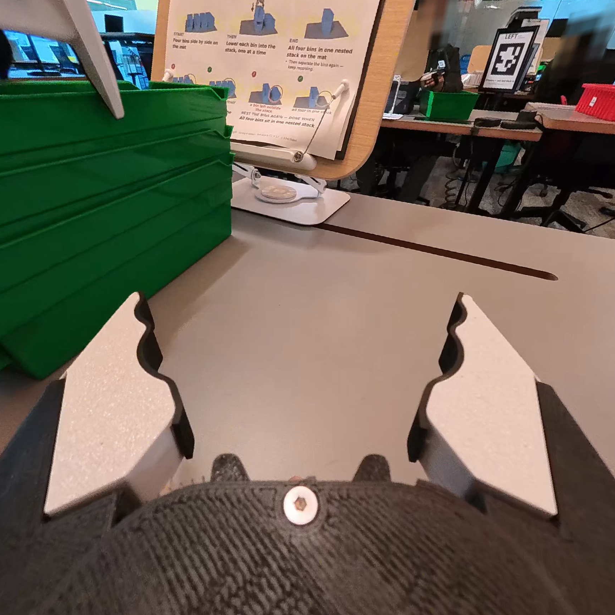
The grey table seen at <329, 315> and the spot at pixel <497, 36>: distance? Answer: Around 2542mm
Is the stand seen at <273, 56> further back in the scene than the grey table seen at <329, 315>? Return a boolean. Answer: True
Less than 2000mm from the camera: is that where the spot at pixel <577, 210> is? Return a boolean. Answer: False
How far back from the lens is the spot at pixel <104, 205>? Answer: Around 208mm
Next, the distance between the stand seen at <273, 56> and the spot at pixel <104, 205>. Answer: Around 283mm
